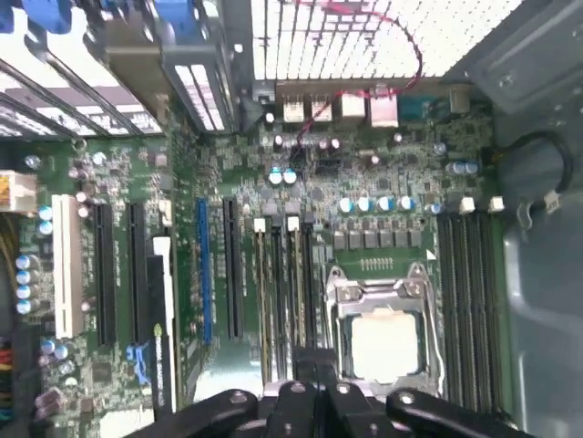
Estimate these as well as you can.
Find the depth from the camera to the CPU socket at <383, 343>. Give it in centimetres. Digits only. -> 23.5
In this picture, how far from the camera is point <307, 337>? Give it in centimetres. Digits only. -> 23.7
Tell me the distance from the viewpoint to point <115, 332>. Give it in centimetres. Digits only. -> 22.9
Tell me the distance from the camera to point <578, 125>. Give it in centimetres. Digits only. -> 18.8
